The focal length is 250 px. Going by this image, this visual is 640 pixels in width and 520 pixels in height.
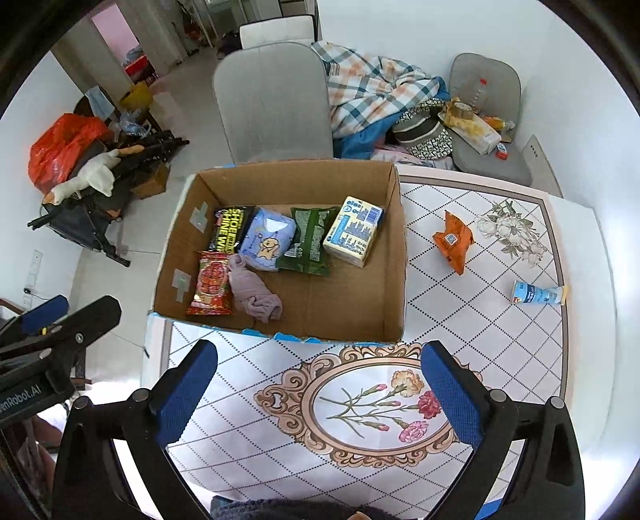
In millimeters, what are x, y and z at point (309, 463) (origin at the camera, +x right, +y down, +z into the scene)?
(-13, 297, 298)

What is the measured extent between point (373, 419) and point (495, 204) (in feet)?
1.51

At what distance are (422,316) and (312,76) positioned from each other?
70.7 cm

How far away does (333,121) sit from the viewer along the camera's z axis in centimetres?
75.8

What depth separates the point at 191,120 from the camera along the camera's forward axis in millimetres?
1725

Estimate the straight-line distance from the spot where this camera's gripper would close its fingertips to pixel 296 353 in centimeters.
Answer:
24.6

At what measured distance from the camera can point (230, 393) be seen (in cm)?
34.6

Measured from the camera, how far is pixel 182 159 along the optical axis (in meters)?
1.53

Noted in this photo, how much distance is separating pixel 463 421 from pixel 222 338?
380 mm

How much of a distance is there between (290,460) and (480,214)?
0.55 metres

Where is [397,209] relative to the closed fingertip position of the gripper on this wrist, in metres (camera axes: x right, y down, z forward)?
(0.103, -0.117, 0.171)

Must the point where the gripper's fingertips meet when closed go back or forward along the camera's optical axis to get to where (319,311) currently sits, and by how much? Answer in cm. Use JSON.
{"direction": "forward", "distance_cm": 23.3}

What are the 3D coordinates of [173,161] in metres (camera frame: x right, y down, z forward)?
(-1.120, -0.860, 1.546)

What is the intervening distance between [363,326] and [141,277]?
147.7cm

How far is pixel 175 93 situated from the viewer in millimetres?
2060

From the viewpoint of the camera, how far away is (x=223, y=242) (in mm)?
398

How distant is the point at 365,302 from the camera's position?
358mm

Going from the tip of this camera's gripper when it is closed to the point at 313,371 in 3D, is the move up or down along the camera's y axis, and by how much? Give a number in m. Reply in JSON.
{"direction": "down", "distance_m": 0.112}

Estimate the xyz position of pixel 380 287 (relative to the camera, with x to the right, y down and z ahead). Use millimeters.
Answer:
(95, 23, 363)

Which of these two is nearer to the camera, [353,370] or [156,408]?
[156,408]

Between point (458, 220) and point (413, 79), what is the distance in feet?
2.43

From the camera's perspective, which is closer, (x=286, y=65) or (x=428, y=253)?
(x=428, y=253)

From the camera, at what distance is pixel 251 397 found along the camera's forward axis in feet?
1.12

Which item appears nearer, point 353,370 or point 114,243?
point 353,370

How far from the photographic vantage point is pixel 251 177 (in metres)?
0.37

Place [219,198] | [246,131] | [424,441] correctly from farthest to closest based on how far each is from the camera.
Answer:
[246,131] → [219,198] → [424,441]

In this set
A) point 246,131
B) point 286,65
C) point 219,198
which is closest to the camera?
point 219,198
